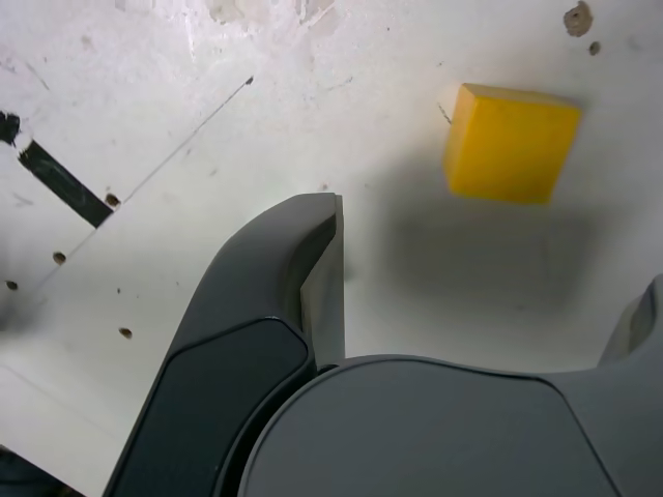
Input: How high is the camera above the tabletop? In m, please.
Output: 0.204
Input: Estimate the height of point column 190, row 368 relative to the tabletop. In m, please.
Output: 0.156
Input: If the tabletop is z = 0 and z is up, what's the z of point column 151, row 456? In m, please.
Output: 0.171
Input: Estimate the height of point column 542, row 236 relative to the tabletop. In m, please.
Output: 0.000
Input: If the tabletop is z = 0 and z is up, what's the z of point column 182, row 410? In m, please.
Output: 0.164
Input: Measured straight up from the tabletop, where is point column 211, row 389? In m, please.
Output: 0.160
